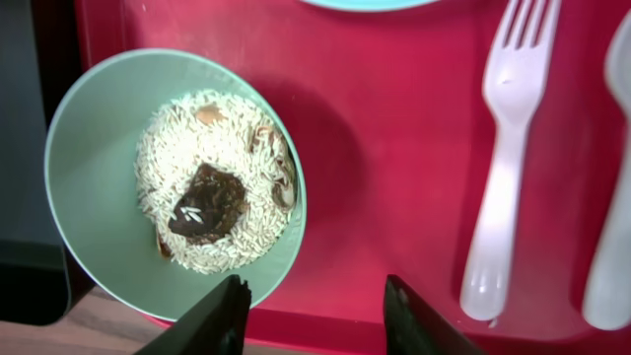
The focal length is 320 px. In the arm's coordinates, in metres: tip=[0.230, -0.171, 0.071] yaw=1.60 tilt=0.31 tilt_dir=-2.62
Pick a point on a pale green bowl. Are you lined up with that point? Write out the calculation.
Pale green bowl: pixel (145, 77)
Where the gripper would land: (336, 213)
Gap right in the image ≈ -0.081 m
Gap up in the image ≈ 0.067 m
Image right, in the arm's axes = (cos(yaw), sin(yaw)) = (cos(1.60), sin(1.60)) = (-0.029, 1.000)
Image up, in the arm's axes = (-sin(yaw), cos(yaw)) = (-1.000, -0.029)
Move = gap right × image right + gap up × image up = -0.081 × (-0.029, 1.000) + 0.067 × (-1.000, -0.029) = (-0.065, -0.083) m
Goal = tip + move = (0.230, -0.171) + (-0.065, -0.083) = (0.165, -0.254) m
Length of the move = √((-0.065)² + (-0.083)²) = 0.105 m
Lined up (within 0.02 m)? 0.105 ≥ 0.02, so no
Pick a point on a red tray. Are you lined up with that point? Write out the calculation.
Red tray: pixel (367, 79)
Where the gripper would land: (336, 213)
Gap right in the image ≈ 0.014 m
Gap up in the image ≈ 0.070 m
Image right, in the arm's axes = (cos(yaw), sin(yaw)) = (cos(1.60), sin(1.60)) = (-0.029, 1.000)
Image up, in the arm's axes = (-sin(yaw), cos(yaw)) = (-1.000, -0.029)
Move = gap right × image right + gap up × image up = 0.014 × (-0.029, 1.000) + 0.070 × (-1.000, -0.029) = (-0.070, 0.012) m
Goal = tip + move = (0.230, -0.171) + (-0.070, 0.012) = (0.160, -0.159) m
Length of the move = √((-0.070)² + 0.012²) = 0.071 m
Lined up (within 0.02 m)? 0.071 ≥ 0.02, so no
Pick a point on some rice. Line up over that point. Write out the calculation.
Rice: pixel (180, 143)
Where the gripper would land: (336, 213)
Gap right in the image ≈ -0.078 m
Gap up in the image ≈ 0.037 m
Image right, in the arm's axes = (cos(yaw), sin(yaw)) = (cos(1.60), sin(1.60)) = (-0.029, 1.000)
Image up, in the arm's axes = (-sin(yaw), cos(yaw)) = (-1.000, -0.029)
Move = gap right × image right + gap up × image up = -0.078 × (-0.029, 1.000) + 0.037 × (-1.000, -0.029) = (-0.035, -0.079) m
Goal = tip + move = (0.230, -0.171) + (-0.035, -0.079) = (0.195, -0.250) m
Length of the move = √((-0.035)² + (-0.079)²) = 0.086 m
Lined up before the move (within 0.02 m)? 0.086 ≥ 0.02, so no
